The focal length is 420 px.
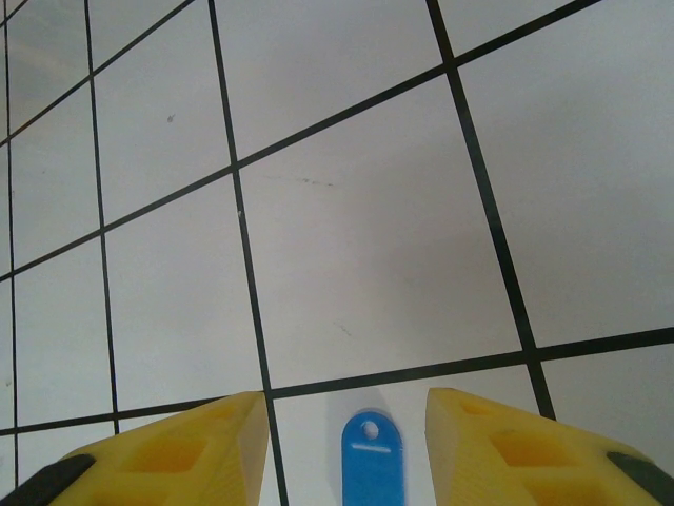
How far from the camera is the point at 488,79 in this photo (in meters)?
0.137

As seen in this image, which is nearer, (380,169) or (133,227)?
(380,169)

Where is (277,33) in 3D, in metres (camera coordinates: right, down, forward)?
(-0.026, -0.099, 0.184)

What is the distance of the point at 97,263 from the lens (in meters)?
0.232

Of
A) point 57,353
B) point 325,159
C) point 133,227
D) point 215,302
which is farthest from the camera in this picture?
point 57,353

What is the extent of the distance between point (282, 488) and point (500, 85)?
0.165 meters

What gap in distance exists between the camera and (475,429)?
7.0 cm

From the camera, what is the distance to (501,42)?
0.447ft

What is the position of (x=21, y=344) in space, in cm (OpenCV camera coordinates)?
(-20.0, 5.5, 26.2)

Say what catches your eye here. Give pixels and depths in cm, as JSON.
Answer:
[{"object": "key", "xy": [371, 465], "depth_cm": 14.1}, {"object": "floor", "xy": [348, 211], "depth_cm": 15.8}]

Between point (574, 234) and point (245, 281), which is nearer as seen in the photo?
point (574, 234)

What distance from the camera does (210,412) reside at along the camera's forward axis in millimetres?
78

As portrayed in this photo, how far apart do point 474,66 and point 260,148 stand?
9.2cm

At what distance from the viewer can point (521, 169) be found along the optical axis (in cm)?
13.0

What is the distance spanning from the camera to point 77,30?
0.873 feet

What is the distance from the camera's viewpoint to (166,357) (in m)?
0.198

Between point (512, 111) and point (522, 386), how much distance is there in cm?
8.6

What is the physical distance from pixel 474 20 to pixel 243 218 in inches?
4.59
